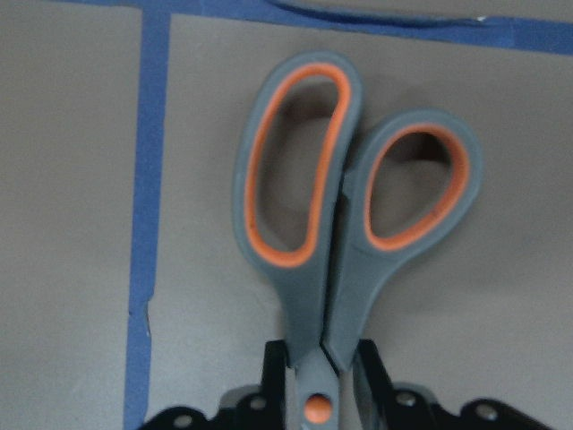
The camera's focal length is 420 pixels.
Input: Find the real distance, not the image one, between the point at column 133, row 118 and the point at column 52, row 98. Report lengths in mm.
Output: around 30 mm
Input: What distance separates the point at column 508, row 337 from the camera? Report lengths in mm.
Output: around 156 mm
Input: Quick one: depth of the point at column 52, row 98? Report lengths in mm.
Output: around 149 mm
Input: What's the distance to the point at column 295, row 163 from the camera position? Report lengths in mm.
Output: around 147 mm
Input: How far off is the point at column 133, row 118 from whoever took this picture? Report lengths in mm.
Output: around 149 mm
